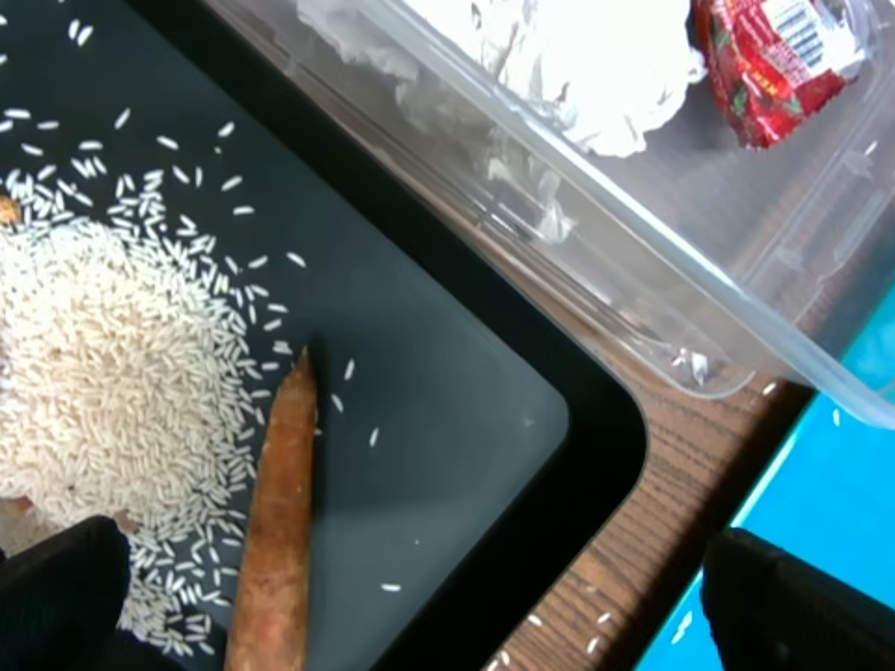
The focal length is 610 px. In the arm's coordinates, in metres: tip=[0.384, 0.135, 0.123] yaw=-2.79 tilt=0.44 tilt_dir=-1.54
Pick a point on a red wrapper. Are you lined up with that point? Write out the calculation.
Red wrapper: at (782, 53)
Where the gripper would land: (364, 414)
Offset right in the picture ≈ 0.145 m
Offset up in the picture ≈ 0.130 m
Picture right, in the arm's axes = (cos(yaw), sin(yaw)) = (cos(-2.79), sin(-2.79)) = (-0.939, -0.344)
Picture up, in the arm's axes = (-sin(yaw), cos(yaw)) = (0.344, -0.939)
Move = offset right × picture right + offset up × picture up = 0.145 × (-0.939, -0.344) + 0.130 × (0.344, -0.939) = (-0.091, -0.172) m
New position = tip + move = (0.384, 0.135) + (-0.091, -0.172) = (0.293, -0.037) m
Length of the move = √((-0.091)² + (-0.172)²) = 0.195 m
Lined up (within 0.02 m)? 0.195 ≥ 0.02, so no
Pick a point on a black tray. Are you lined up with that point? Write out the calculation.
Black tray: at (463, 509)
Where the gripper would land: (364, 414)
Offset right in the picture ≈ 0.038 m
Offset up in the picture ≈ -0.036 m
Picture right, in the arm's axes = (cos(yaw), sin(yaw)) = (cos(-2.79), sin(-2.79)) = (-0.939, -0.344)
Picture up, in the arm's axes = (-sin(yaw), cos(yaw)) = (0.344, -0.939)
Move = offset right × picture right + offset up × picture up = 0.038 × (-0.939, -0.344) + (-0.036) × (0.344, -0.939) = (-0.048, 0.021) m
New position = tip + move = (0.384, 0.135) + (-0.048, 0.021) = (0.336, 0.156) m
Length of the move = √((-0.048)² + 0.021²) = 0.052 m
Lined up (within 0.02 m)? 0.052 ≥ 0.02, so no
